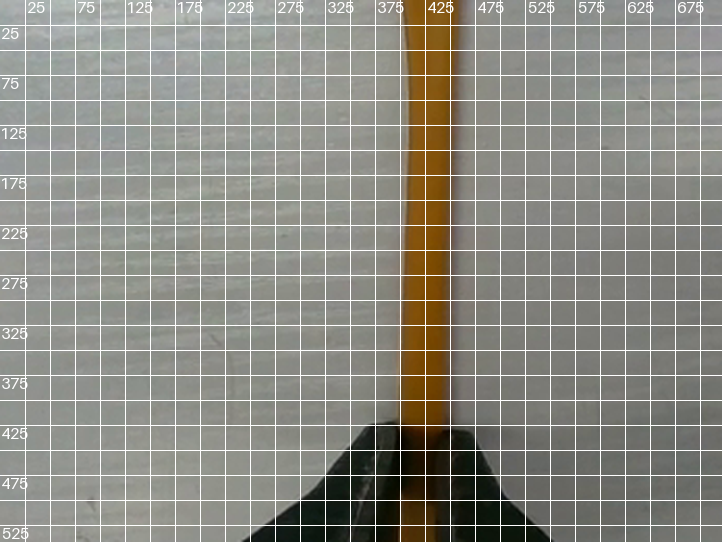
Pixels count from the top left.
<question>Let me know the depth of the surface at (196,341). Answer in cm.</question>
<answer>The camera is 15.0cm from the surface at (196,341).</answer>
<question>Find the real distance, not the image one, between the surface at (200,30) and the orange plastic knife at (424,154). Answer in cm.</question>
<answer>About 4.2cm, straight-line.</answer>
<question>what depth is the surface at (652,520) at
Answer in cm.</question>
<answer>14.3cm, roughly.</answer>
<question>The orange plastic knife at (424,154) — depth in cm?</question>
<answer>I'd estimate 13.6cm.</answer>
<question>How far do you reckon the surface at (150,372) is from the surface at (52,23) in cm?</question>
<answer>Just about 6.1cm.</answer>
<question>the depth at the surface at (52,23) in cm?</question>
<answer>The depth is 14.3cm.</answer>
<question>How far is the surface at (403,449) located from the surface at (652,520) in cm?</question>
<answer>It comes to 4.9cm.</answer>
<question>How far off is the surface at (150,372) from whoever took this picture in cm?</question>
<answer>Approximately 15.2cm.</answer>
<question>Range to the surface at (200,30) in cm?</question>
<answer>The surface at (200,30) sits about 14.0cm away.</answer>
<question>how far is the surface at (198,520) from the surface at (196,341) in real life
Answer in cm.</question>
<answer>3.6cm</answer>
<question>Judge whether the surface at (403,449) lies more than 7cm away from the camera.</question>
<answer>Yep</answer>
